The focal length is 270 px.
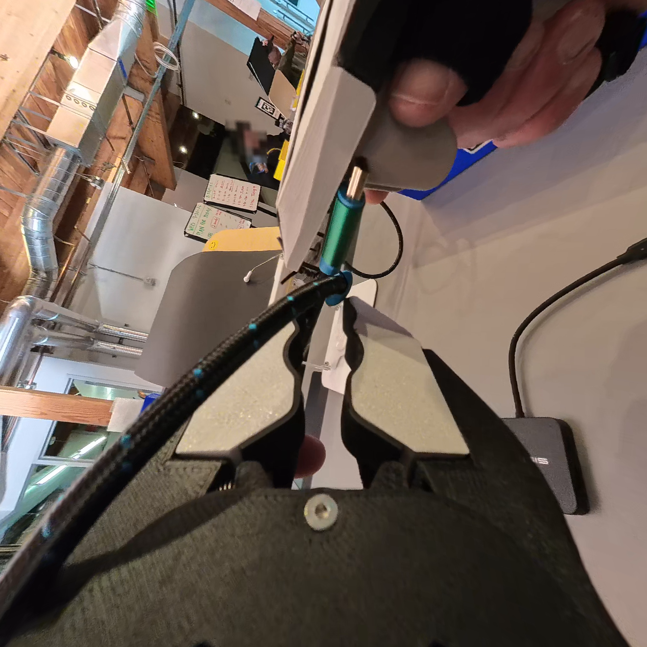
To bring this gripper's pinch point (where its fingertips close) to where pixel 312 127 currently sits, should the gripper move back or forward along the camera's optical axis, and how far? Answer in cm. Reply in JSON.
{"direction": "back", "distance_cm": 6.1}

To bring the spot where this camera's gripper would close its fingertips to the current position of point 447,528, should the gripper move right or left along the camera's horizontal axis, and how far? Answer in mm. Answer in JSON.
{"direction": "right", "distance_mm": 21}

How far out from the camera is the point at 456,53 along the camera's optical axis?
0.239 ft

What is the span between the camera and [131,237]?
4197 millimetres

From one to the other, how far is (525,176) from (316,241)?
1910 millimetres

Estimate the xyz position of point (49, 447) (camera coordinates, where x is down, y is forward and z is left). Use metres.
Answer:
(1.505, 3.299, 3.327)

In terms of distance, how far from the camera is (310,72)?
104 millimetres

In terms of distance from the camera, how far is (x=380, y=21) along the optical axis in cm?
6.7

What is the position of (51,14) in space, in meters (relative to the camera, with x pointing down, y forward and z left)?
(-2.875, 2.530, 2.539)

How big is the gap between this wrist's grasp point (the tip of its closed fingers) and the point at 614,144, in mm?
276

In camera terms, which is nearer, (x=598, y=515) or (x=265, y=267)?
(x=598, y=515)

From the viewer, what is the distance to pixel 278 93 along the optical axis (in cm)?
227.9

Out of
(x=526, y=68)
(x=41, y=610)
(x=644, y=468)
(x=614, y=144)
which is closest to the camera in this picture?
(x=41, y=610)

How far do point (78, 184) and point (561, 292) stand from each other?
204.91 inches

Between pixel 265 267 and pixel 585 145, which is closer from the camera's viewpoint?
pixel 585 145

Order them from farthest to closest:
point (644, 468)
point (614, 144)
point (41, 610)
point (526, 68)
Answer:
point (614, 144) > point (644, 468) > point (526, 68) > point (41, 610)

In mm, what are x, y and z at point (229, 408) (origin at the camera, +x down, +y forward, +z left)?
(23, 73, 25)

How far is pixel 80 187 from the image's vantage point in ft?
12.033

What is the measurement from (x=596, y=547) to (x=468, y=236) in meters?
0.294

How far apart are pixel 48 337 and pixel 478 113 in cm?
392.8

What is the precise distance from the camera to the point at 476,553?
0.144 ft

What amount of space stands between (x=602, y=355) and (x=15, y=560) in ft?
0.936

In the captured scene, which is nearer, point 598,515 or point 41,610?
point 41,610

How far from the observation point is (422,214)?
0.432 meters

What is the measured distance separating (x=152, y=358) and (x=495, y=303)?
0.640 m

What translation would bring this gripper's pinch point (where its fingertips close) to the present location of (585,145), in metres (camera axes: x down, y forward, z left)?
(-0.143, 0.092, -0.226)

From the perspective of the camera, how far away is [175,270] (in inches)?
26.80
